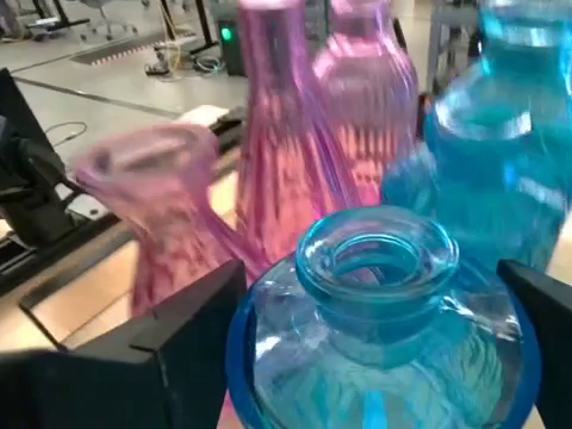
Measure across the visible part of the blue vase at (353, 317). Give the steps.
Actual size ≈ 6.7 cm
Endpoints: (234, 317), (526, 317)
Size in pixels = 526 - 234 = 292 px
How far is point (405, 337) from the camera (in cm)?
7.7
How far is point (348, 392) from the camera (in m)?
0.075
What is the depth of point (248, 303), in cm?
9.0
